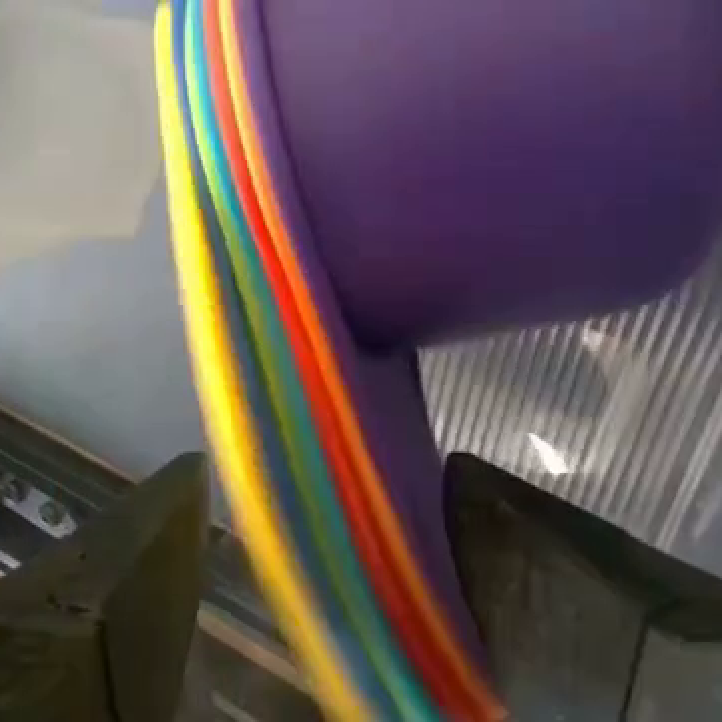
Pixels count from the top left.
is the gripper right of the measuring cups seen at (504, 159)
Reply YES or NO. NO.
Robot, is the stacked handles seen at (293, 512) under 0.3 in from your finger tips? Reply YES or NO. NO.
